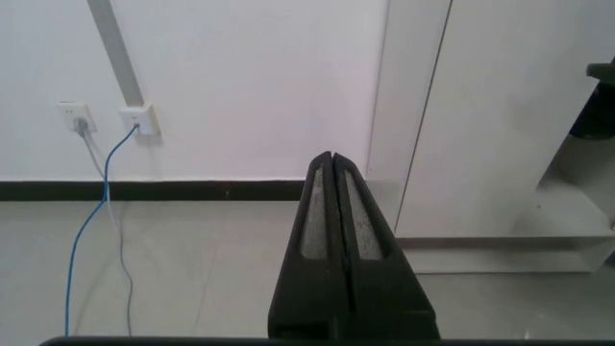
In camera coordinates, the spot at (567,277) has a depth of 22.8 inches.
In camera coordinates, the spot at (594,325) has a depth of 20.2 inches.
In camera coordinates, the spot at (213,331) has a depth of 19.3 inches.
In camera coordinates, the spot at (113,223) has a depth of 24.9 inches.
